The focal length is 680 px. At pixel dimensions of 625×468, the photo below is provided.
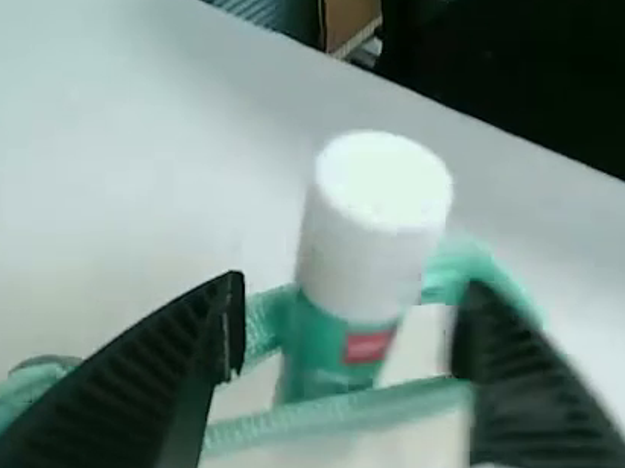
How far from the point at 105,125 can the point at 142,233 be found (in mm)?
100

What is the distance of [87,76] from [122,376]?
1.432 feet

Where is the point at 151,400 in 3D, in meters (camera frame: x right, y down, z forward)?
(-0.023, 0.023, 0.097)

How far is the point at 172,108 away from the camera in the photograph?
477mm

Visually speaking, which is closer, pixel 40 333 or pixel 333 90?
pixel 40 333

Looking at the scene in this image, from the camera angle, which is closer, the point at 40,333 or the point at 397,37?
the point at 40,333

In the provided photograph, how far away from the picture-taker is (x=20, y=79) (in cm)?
48.6

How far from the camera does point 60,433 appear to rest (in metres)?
0.088

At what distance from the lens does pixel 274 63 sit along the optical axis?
515mm

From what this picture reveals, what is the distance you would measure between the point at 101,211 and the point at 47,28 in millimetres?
201

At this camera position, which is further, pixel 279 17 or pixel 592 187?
pixel 279 17

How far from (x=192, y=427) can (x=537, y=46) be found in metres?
0.461

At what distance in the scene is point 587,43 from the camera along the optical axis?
46.5 cm

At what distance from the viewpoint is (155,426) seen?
0.093 metres

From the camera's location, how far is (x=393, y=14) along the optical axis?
0.592m

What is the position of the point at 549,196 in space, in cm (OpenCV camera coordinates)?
(15.5, -2.5, 45.4)

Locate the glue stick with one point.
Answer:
(374,215)

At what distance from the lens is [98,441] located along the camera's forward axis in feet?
0.290
